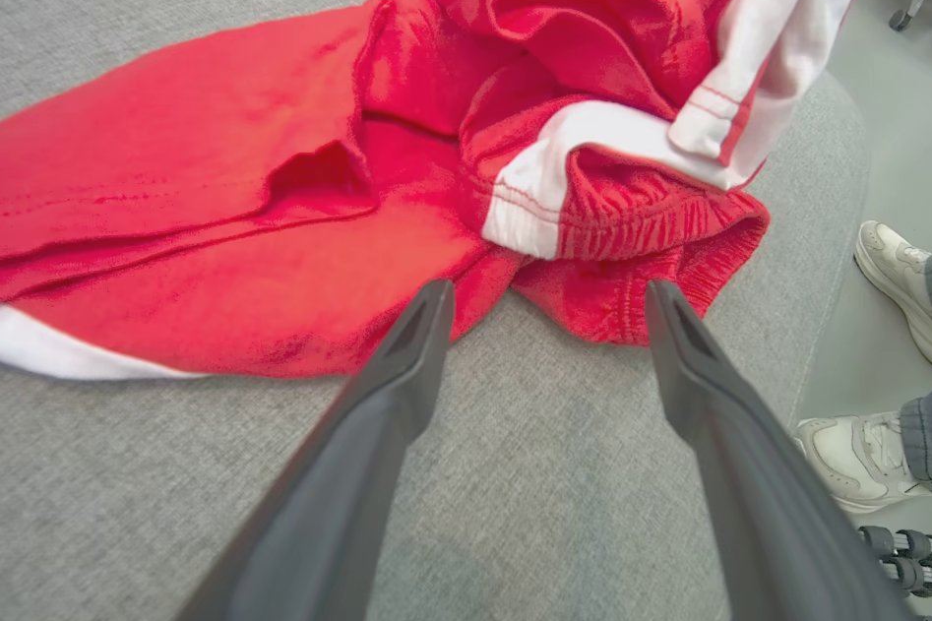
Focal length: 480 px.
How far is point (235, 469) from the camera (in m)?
0.114
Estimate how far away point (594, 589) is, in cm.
13.7
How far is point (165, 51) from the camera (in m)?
0.144
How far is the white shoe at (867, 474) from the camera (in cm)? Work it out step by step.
Physical size ≈ 10.8 cm
Edges: (843, 416), (881, 507)
Size in the image = √((881 - 843)² + (507 - 416)²) = 99 px
Distance from the camera = focal length · physical size / size in the image = 480 · 10.8 / 99 = 52.4 cm
